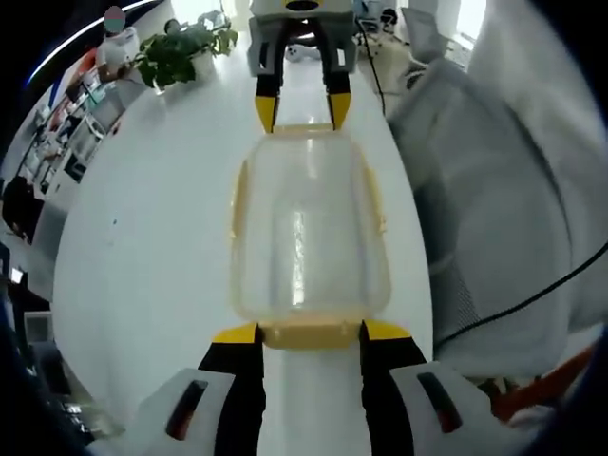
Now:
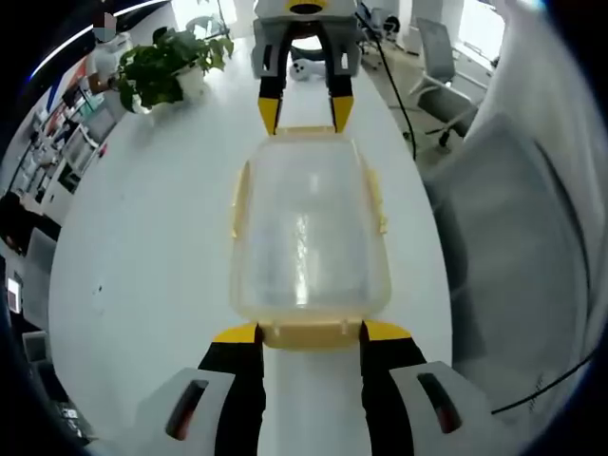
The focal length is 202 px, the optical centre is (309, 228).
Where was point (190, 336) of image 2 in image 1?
[194, 230]
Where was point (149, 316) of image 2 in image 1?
[160, 226]
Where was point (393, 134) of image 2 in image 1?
[365, 94]
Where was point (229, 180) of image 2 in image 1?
[236, 126]
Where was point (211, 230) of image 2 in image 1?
[221, 155]
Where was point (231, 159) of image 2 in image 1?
[238, 113]
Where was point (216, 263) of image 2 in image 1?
[223, 174]
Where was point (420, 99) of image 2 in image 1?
[408, 81]
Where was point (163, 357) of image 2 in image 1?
[166, 257]
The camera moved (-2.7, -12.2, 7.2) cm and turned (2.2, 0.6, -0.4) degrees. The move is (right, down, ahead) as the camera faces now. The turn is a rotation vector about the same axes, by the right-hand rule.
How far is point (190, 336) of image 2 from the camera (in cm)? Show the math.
Same point in image 1: (194, 230)
Lens distortion: too large to triangulate
Depth by eye ~ 19.2 cm
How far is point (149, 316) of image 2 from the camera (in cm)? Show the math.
Same point in image 1: (160, 226)
Lens distortion: too large to triangulate
Depth by eye ~ 20.1 cm
